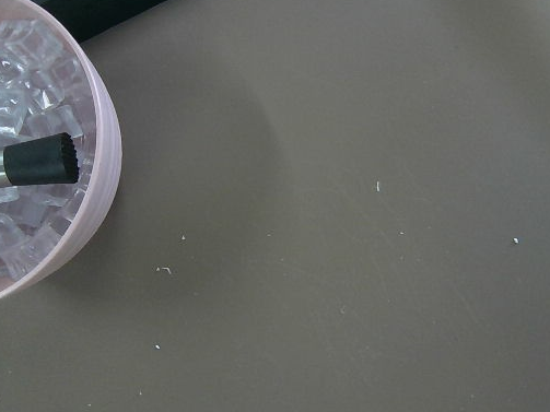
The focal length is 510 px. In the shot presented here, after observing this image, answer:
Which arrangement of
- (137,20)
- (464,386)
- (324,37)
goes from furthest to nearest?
(137,20) > (324,37) > (464,386)

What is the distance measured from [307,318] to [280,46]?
202mm

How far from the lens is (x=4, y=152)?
1.019 ft

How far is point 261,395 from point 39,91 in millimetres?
252

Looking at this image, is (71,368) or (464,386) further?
(71,368)

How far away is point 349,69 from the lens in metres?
0.37

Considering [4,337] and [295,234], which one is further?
[4,337]

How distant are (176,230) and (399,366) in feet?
0.61

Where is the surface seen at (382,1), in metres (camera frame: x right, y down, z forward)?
(0.080, -0.153, 0.374)

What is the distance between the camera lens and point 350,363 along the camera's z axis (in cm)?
35.2

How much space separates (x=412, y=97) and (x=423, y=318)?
15.7 centimetres

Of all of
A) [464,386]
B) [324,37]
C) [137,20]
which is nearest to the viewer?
[464,386]

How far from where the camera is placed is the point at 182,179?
0.38m

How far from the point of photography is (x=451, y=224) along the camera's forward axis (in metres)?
0.35

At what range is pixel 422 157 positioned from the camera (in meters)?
0.36

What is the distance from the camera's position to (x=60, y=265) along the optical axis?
0.32 metres

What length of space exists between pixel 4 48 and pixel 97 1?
79 mm

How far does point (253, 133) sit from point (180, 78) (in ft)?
0.24

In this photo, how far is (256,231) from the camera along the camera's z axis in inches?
14.62

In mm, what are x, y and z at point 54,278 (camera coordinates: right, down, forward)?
(-165, 54, 392)

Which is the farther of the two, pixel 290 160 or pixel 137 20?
pixel 137 20

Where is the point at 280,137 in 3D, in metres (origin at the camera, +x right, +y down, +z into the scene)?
(0.004, -0.051, 0.376)

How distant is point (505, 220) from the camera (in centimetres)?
34.5
